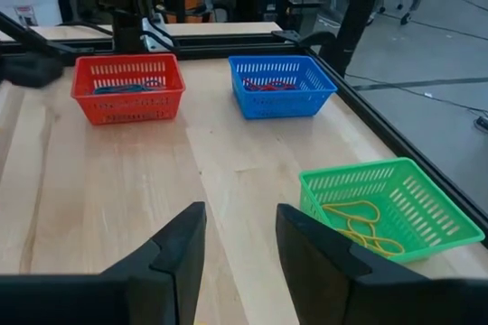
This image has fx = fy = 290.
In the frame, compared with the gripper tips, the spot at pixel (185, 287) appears lower.
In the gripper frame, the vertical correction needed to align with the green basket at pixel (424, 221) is 12.2 cm down.
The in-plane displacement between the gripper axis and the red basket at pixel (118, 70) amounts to 16.7 cm to the left and 3.1 cm up.
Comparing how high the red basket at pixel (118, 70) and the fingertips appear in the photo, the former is higher.
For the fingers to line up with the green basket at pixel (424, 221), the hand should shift 22.8 cm to the right.
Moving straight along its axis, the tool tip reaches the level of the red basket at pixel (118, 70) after 39.9 cm.
